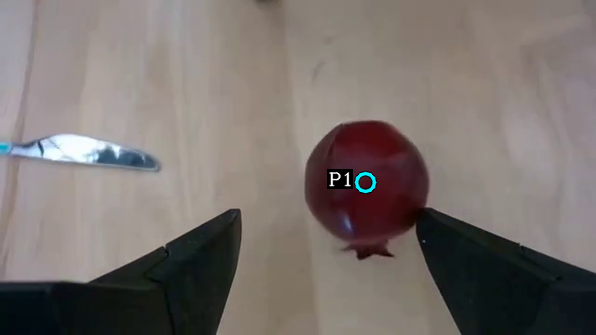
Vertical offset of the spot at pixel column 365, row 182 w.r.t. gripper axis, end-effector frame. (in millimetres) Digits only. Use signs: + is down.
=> -14
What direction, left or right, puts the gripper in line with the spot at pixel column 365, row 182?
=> right
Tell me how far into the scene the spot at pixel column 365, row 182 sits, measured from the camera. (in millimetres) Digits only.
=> 106
